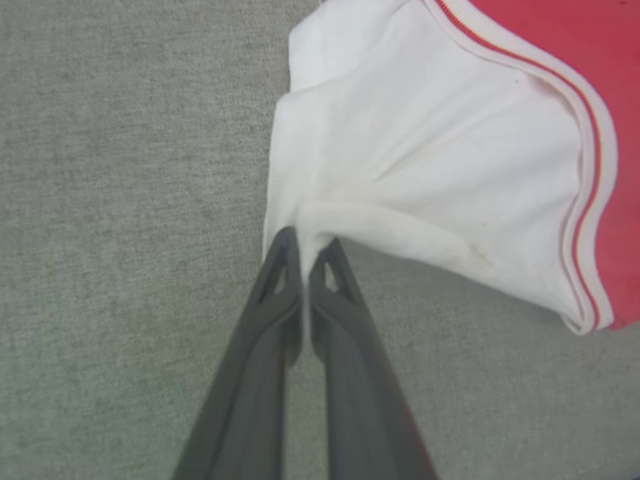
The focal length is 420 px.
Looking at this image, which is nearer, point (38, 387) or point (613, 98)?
point (38, 387)

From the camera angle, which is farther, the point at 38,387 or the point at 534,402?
the point at 534,402

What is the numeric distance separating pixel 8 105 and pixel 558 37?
20.4cm

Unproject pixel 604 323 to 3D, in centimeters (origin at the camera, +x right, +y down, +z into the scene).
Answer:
(9.9, 2.9, 14.4)

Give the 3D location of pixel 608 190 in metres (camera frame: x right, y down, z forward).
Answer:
(0.099, -0.017, 0.138)

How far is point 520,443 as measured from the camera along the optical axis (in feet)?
0.48

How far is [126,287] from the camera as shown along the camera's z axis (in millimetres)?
132

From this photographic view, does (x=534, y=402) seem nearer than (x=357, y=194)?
No

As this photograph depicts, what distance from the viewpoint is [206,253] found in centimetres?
13.6

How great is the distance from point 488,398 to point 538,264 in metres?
0.05

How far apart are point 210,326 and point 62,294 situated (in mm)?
46

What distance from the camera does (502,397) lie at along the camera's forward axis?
147 mm

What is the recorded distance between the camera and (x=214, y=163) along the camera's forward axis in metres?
0.14

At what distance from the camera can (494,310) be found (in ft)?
0.48

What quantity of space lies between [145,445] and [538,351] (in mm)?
133

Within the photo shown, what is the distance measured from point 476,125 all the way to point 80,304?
13.9cm

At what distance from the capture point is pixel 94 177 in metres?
0.14

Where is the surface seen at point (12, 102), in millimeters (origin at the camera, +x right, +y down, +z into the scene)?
(-106, -47, 138)

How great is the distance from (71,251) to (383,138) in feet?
0.34

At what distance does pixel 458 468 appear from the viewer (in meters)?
0.14

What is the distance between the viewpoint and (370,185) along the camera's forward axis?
0.414ft
